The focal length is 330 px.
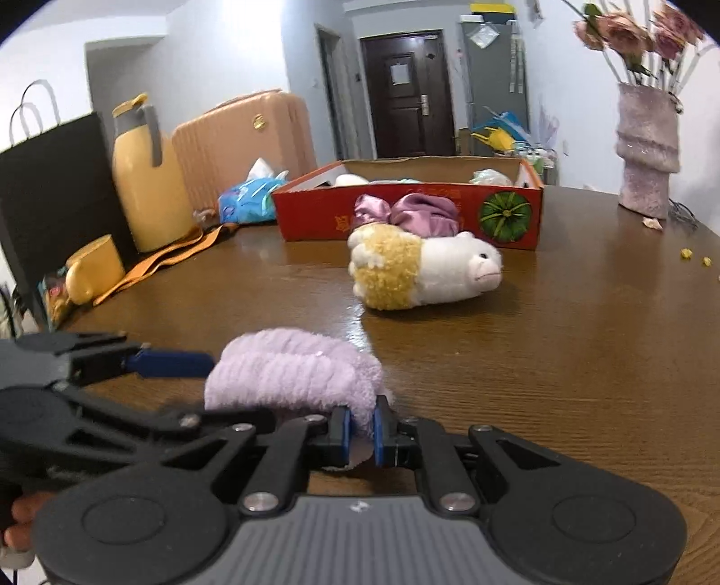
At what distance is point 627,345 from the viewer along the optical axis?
19.2 cm

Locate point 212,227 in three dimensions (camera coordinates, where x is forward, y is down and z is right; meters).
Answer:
(0.569, -0.183, -0.280)

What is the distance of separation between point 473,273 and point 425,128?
185.86 inches

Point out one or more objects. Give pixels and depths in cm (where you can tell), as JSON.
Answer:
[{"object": "red cardboard box", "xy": [315, 216], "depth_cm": 39.9}, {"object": "black paper carrier bag", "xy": [54, 189]}, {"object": "brown wood-grain table", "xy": [563, 360], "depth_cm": 19.5}, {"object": "yellow insulated jug", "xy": [149, 180], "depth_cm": 48.5}, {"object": "plush toy", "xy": [423, 272], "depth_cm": 23.6}]

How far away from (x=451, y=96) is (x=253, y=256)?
460.3cm

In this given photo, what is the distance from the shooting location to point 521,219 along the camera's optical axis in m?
0.310

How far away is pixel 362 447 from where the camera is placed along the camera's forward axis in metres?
0.132

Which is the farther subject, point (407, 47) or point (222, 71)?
point (407, 47)

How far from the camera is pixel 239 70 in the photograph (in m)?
2.198

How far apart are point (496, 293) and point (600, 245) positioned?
200mm

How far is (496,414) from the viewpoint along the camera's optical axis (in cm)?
17.3

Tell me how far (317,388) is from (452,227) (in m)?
0.227

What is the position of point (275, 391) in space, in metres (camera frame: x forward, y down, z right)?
(0.131, 0.027, -0.035)

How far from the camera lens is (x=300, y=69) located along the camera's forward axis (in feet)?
7.750

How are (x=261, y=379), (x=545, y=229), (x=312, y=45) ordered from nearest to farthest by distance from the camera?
(x=261, y=379), (x=545, y=229), (x=312, y=45)

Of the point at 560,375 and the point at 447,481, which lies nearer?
the point at 447,481

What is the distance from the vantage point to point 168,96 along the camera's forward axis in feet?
8.024

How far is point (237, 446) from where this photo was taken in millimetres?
77
